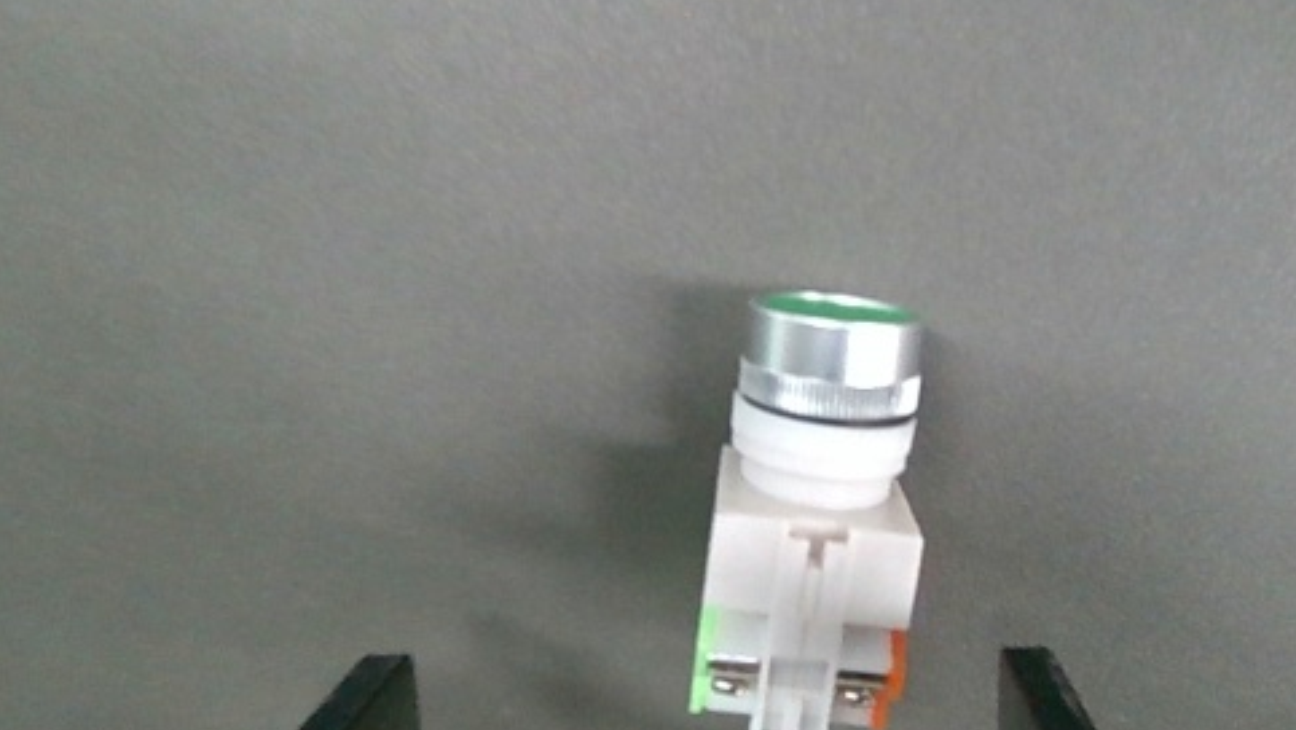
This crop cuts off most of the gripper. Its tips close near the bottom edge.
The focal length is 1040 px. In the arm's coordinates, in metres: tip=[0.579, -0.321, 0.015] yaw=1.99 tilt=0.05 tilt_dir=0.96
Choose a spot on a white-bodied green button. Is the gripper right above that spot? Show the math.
White-bodied green button: at (819, 508)
Where the gripper would land: (717, 660)
Gap right in the image ≈ 0.017 m
Gap up in the image ≈ 0.038 m
Image right, in the arm's axes = (cos(yaw), sin(yaw)) = (cos(1.99), sin(1.99)) = (-0.407, 0.913)
Image up, in the arm's axes = (-sin(yaw), cos(yaw)) = (-0.913, -0.407)
Move = gap right * image right + gap up * image up = 0.017 * (-0.407, 0.913) + 0.038 * (-0.913, -0.407) = (-0.042, 0.000) m
Target = tip + move = (0.579, -0.321) + (-0.042, 0.000) = (0.537, -0.321) m
Distance to move = sqrt((-0.042)^2 + 0.000^2) = 0.042 m
Lined up (within 0.02 m)? 0.042 >= 0.02, so no
